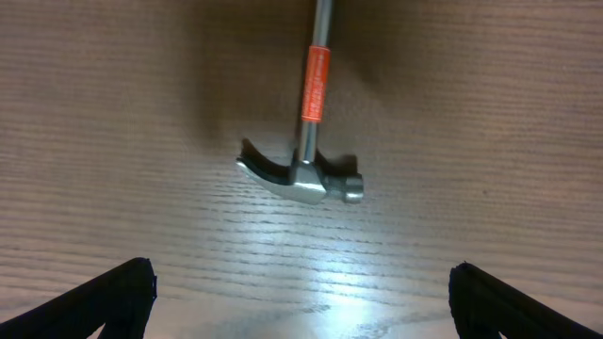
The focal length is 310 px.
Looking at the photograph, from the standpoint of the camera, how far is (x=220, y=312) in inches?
7.43

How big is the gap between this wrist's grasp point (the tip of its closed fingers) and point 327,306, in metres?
0.107

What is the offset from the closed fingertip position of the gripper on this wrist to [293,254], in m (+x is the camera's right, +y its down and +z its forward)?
(-0.005, 0.016, 0.085)

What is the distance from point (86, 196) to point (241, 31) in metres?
0.126

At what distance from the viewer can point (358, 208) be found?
174 mm

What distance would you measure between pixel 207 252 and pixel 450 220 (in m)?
0.143

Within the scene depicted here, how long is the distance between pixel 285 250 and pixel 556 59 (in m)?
0.176

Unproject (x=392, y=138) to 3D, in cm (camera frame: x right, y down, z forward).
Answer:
(4.8, -1.7, 16.5)

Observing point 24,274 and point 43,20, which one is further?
point 24,274

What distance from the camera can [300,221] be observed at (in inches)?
6.90

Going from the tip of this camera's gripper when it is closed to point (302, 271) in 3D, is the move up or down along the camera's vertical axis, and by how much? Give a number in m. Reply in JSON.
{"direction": "down", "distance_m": 0.027}

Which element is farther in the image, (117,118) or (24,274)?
(24,274)

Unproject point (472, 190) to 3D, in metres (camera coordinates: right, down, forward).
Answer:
(0.095, 0.011, 0.171)

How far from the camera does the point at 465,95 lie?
16.0 centimetres

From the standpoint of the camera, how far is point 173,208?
0.568ft

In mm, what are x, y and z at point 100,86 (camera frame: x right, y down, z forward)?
(-106, -44, 158)

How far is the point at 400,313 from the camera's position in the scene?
190 millimetres

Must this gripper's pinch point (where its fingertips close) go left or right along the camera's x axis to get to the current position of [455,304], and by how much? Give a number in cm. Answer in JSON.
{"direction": "right", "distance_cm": 4.7}

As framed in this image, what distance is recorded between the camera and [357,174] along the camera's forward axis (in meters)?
0.162

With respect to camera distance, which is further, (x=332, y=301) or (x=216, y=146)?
(x=332, y=301)

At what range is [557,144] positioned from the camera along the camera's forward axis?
0.543ft

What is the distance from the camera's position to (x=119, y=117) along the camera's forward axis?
6.36 inches

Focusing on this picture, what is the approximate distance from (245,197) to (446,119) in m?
0.117

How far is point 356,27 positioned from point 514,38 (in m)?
0.081

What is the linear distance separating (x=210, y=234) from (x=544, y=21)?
20.9 cm
